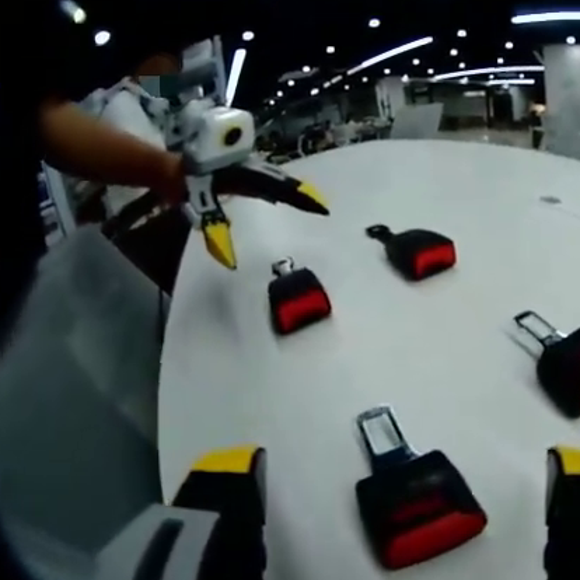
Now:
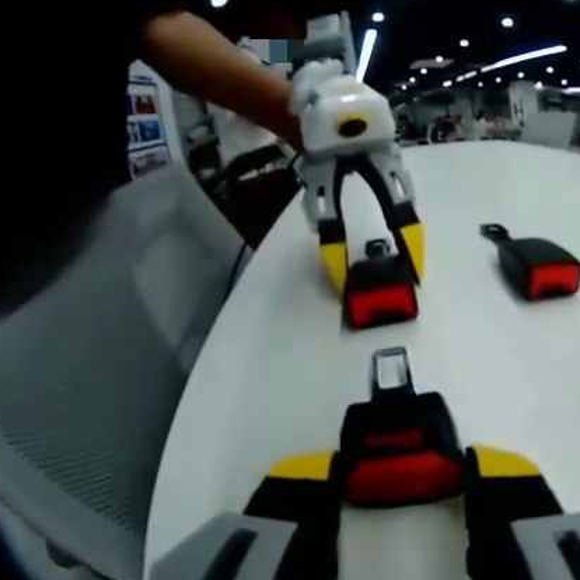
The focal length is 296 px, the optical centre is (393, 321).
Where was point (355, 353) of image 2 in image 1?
[291, 353]
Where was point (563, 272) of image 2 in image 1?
[440, 251]
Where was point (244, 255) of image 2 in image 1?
[164, 300]
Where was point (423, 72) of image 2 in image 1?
[291, 84]
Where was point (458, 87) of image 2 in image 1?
[325, 93]
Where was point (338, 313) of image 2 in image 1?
[266, 325]
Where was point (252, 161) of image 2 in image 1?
[140, 208]
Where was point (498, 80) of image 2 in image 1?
[364, 80]
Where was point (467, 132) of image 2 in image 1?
[337, 136]
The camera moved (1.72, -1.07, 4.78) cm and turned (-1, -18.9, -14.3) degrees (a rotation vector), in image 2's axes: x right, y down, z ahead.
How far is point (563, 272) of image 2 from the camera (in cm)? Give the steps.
Match in image 1: (440, 251)
Lens distortion: too large to triangulate
Estimated depth: about 18.7 cm
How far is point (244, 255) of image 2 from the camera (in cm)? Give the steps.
Match in image 1: (164, 300)
Lens distortion: too large to triangulate
Estimated depth: about 39.0 cm
